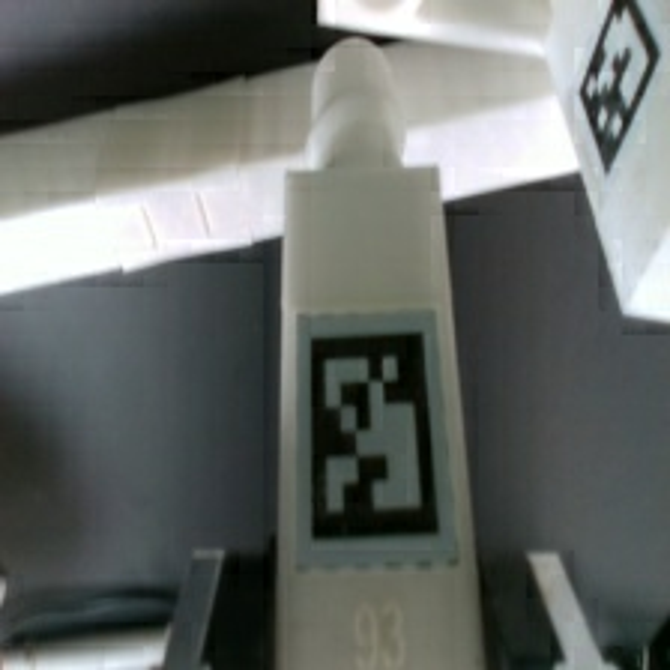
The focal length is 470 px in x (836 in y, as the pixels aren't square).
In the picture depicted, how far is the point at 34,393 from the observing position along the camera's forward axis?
26.7cm

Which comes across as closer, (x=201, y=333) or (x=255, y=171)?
(x=255, y=171)

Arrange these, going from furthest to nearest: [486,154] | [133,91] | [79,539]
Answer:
[79,539] > [133,91] > [486,154]

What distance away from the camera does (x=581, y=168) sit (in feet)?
0.404

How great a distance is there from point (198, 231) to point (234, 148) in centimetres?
2.2

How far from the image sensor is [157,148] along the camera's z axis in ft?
0.563

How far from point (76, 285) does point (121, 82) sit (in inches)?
3.07

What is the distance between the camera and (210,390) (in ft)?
0.888

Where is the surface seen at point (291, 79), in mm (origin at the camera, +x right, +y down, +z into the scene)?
(-18, -53, 177)

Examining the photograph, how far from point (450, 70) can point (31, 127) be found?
0.162 meters

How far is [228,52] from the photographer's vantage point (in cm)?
17.6

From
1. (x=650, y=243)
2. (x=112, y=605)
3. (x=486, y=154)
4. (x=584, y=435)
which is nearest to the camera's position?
(x=650, y=243)

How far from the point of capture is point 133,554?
36.2 cm

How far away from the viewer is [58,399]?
0.270 metres

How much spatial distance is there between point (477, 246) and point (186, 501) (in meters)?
0.218

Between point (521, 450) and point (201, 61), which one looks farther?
point (521, 450)

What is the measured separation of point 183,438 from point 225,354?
0.058 metres

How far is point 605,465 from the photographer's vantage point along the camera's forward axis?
0.322m

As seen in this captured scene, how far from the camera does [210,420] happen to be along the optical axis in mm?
284

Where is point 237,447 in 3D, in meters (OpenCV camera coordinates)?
(-0.064, 0.042, 0.298)

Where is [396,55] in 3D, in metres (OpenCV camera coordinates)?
(0.020, -0.055, 0.169)

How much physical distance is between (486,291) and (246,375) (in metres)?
0.131

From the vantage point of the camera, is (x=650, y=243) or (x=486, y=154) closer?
(x=650, y=243)
